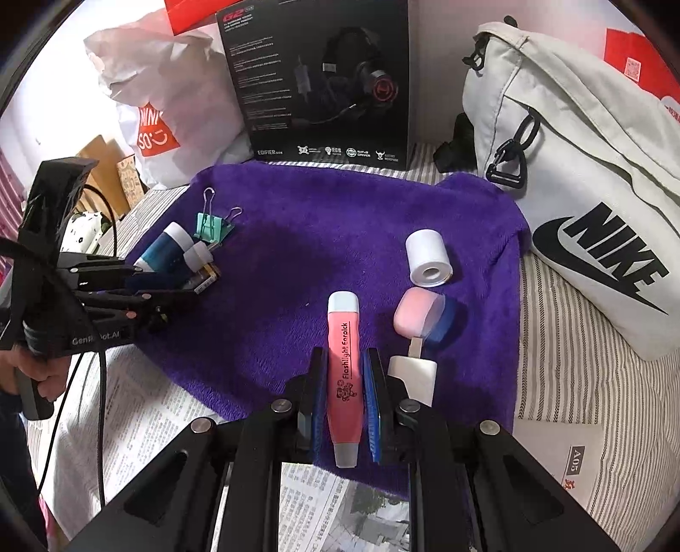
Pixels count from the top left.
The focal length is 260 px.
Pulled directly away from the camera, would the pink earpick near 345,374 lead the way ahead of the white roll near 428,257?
no
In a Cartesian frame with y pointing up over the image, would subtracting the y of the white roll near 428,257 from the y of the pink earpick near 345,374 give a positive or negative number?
negative
